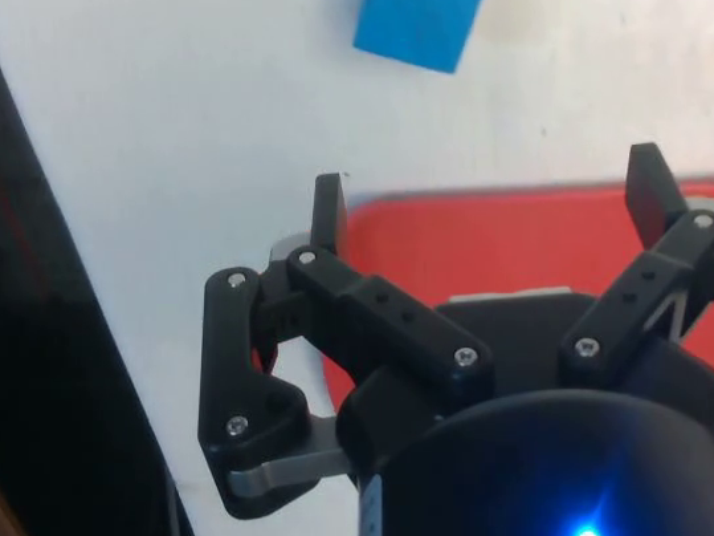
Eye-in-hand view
What is the depth value of the spot at pixel (78, 308) (mm)? Roughly is fine. -> 1866
Of the spot at pixel (119, 33) and the spot at pixel (530, 450), which lies nearer to the camera? -> spot at pixel (530, 450)
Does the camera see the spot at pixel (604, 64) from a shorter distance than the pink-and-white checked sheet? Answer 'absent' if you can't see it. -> absent
Locate the cube with one point. Answer 'absent' if you can't see it. -> (421, 8)
